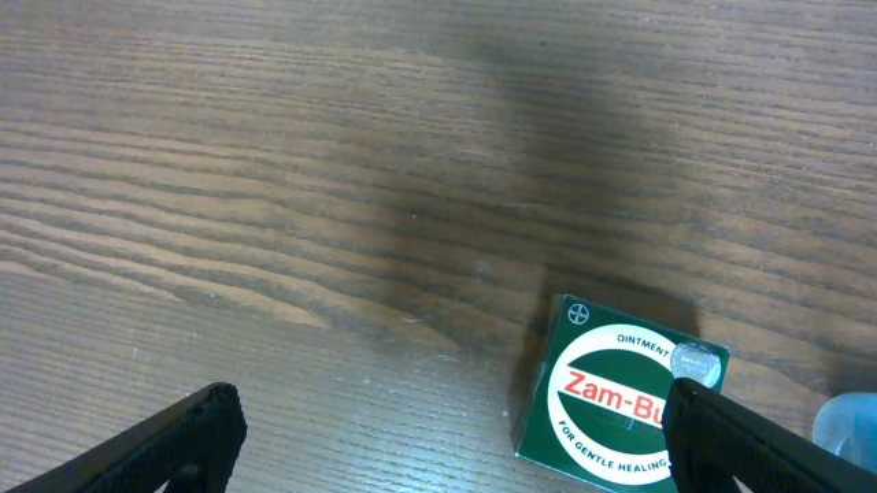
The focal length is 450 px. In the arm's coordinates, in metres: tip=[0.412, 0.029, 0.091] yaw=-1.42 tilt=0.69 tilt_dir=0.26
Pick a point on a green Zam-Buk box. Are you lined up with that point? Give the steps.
Green Zam-Buk box: at (617, 356)
Spot straight below the gripper: (458, 379)
Error right in the image ≈ 0.059 m
Error up in the image ≈ 0.010 m
Image right, in the arm's axes = (cos(yaw), sin(yaw)) = (cos(-1.42), sin(-1.42)) = (0.150, -0.989)
Image up, in the arm's axes = (-sin(yaw), cos(yaw)) = (0.989, 0.150)
Move = error right * image right + error up * image up = 0.059 * (0.150, -0.989) + 0.010 * (0.989, 0.150) = (0.019, -0.057) m
New position = tip + move = (0.412, 0.029) + (0.019, -0.057) = (0.431, -0.028) m
Length of the move = sqrt(0.019^2 + (-0.057)^2) = 0.060 m
Lined up (within 0.02 m)? 0.060 >= 0.02, so no
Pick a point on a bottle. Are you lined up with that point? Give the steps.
Bottle: at (844, 426)
Spot straight below the gripper: (458, 379)
Error right in the image ≈ 0.148 m
Error up in the image ≈ -0.015 m
Image right, in the arm's axes = (cos(yaw), sin(yaw)) = (cos(-1.42), sin(-1.42)) = (0.150, -0.989)
Image up, in the arm's axes = (-sin(yaw), cos(yaw)) = (0.989, 0.150)
Move = error right * image right + error up * image up = 0.148 * (0.150, -0.989) + (-0.015) * (0.989, 0.150) = (0.007, -0.149) m
New position = tip + move = (0.412, 0.029) + (0.007, -0.149) = (0.419, -0.120) m
Length of the move = sqrt(0.007^2 + (-0.149)^2) = 0.149 m
Lined up (within 0.02 m)? 0.149 >= 0.02, so no
